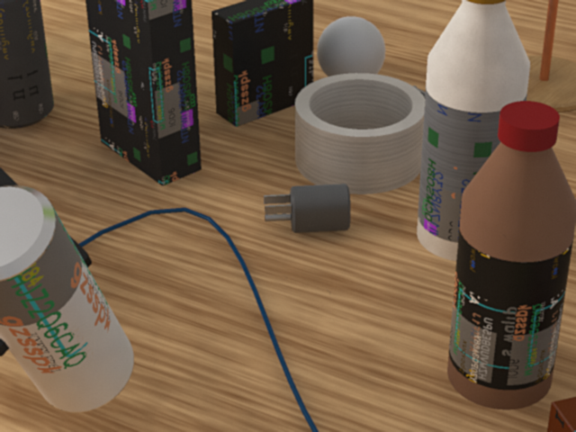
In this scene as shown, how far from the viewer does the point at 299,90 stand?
38.64 inches

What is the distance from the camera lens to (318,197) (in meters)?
0.82

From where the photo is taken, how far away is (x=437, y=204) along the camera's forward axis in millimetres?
792

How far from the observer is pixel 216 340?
74.3 centimetres

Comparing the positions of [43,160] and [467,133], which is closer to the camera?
[467,133]

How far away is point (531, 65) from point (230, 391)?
46.0cm

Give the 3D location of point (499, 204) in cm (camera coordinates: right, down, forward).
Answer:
(10.9, -0.6, 62.4)

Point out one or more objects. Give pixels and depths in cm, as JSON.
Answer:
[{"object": "ball", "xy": [351, 48], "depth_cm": 97.6}, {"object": "box", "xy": [261, 57], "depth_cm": 94.0}]

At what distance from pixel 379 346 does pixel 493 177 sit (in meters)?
0.16

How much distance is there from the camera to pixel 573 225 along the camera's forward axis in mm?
638

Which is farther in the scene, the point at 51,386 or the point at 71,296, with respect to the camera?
the point at 51,386

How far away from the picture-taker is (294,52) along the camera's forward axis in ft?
3.15

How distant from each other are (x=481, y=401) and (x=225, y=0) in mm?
587

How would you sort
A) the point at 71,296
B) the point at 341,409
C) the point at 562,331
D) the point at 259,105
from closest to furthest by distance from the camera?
the point at 71,296 → the point at 341,409 → the point at 562,331 → the point at 259,105

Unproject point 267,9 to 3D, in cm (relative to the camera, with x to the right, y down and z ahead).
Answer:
(-1.5, -15.7, 92.6)

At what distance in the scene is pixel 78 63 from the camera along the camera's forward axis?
1.05 m

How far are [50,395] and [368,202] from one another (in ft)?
1.06

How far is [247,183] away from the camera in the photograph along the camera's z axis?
2.922ft
